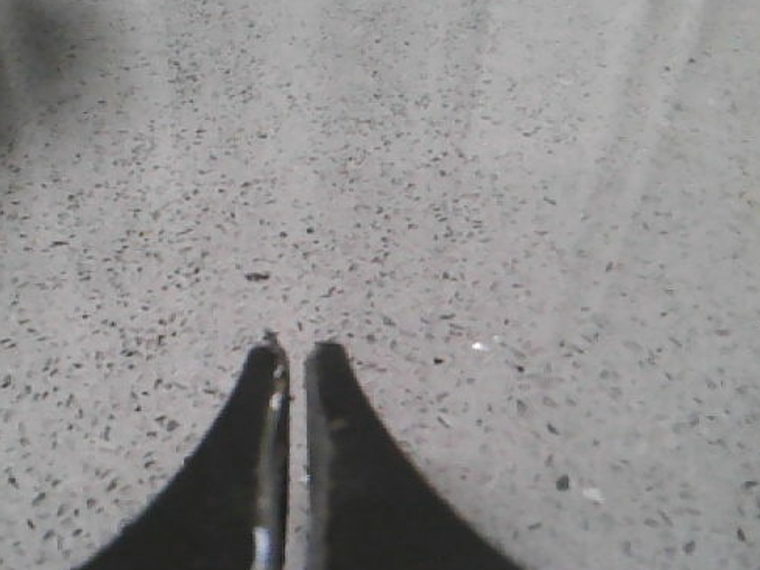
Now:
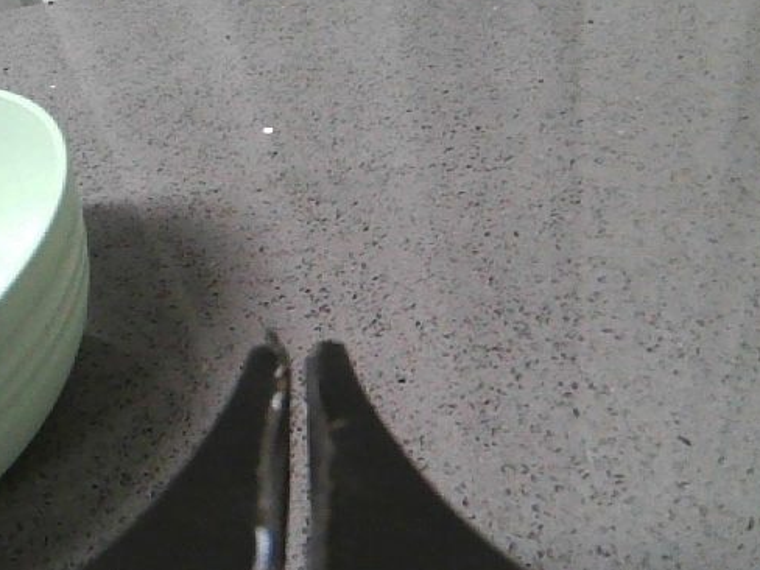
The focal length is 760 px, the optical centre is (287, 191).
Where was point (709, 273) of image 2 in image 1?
[594, 86]
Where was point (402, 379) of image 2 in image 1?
[263, 134]
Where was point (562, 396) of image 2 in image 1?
[430, 159]
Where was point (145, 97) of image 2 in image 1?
out of view
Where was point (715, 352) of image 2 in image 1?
[591, 140]
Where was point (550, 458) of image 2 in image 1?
[408, 203]
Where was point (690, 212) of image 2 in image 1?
[582, 44]
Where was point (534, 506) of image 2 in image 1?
[383, 237]
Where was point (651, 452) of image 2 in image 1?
[514, 205]
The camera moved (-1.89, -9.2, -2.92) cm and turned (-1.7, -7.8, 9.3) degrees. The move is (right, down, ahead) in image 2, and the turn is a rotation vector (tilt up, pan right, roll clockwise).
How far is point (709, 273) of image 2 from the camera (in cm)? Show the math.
Match in image 1: (594, 86)
Lens distortion: small
Without the rotation = (594, 86) rotated by (1.7, 7.8, -9.3) degrees = (699, -5)
Disparity in y = -5 - 273 = -278 px
Pixels from centre = -5 - 191 = -196 px
Depth = (focal length * move down - pixels from centre * move ahead) / disparity = (760 * (-9.2) - (-196) * (-2.92)) / (-278) = (-6992 - 572.32) / (-278) = -7564.32 / (-278) = 27.2 cm
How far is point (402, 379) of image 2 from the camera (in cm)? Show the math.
Match in image 1: (263, 134)
Lens distortion: small
Without the rotation = (263, 134) rotated by (1.7, 7.8, -9.3) degrees = (356, 107)
Disparity in y = 107 - 379 = -272 px
Pixels from centre = 107 - 191 = -84 px
Depth = (focal length * move down - pixels from centre * move ahead) / disparity = (760 * (-9.2) - (-84) * (-2.92)) / (-272) = (-6992 - 245.28) / (-272) = -7237.28 / (-272) = 26.6 cm
